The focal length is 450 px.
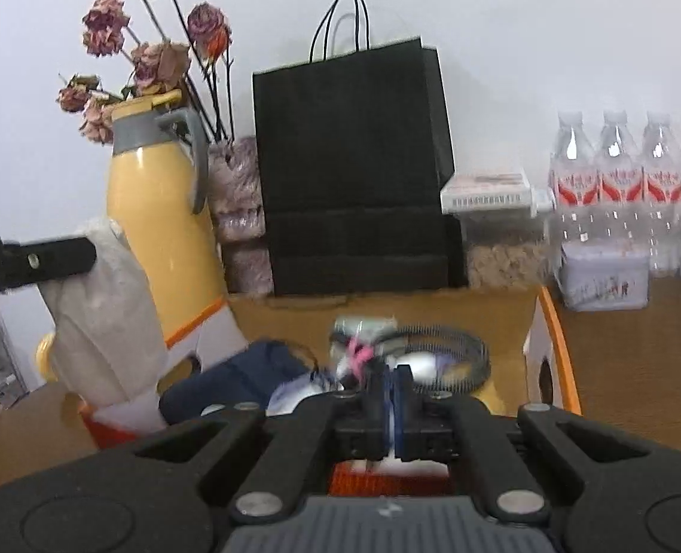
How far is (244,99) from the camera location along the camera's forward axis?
2.272 ft

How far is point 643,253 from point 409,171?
29.5 centimetres

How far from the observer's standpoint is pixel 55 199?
1.004 m

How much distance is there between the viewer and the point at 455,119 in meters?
0.578

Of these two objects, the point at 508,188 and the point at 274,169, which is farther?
the point at 274,169

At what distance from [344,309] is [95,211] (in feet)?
2.614

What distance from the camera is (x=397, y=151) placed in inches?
20.17

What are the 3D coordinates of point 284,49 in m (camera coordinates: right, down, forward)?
(-0.097, -0.355, 0.638)

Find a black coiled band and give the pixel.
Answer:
(454, 344)

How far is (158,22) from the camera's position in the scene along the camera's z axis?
27.36 inches

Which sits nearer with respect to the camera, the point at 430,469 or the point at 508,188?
the point at 430,469

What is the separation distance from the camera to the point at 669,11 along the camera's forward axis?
39.7 cm

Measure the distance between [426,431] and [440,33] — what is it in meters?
0.596

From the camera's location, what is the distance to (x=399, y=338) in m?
0.321

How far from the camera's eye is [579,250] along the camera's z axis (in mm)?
474

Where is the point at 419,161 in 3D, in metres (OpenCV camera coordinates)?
(0.090, -0.135, 0.502)

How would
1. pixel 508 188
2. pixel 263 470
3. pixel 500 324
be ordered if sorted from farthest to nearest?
pixel 508 188 > pixel 500 324 > pixel 263 470

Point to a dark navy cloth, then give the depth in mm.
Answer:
[238, 379], 349 mm

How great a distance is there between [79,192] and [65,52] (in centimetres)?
35.3
